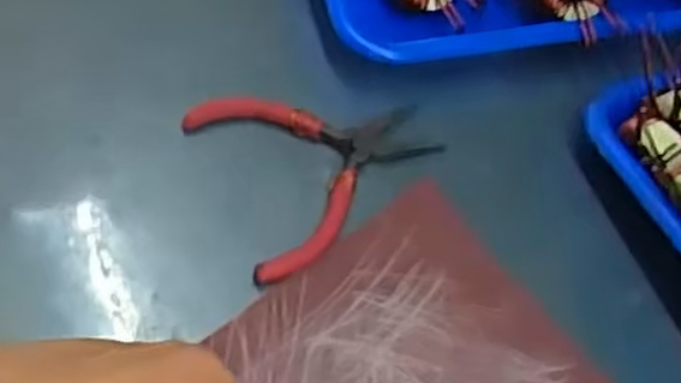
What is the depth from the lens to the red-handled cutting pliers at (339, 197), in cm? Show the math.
Edges: (181, 123), (444, 149)
Real size parallel to the image plane ≈ 12.5 cm
Size in pixels = √((444 - 181)² + (149 - 123)²) = 264 px
Focal length ≈ 900 px
Depth = focal length · real size / size in pixels = 900 · 12.5 / 264 = 42.6 cm
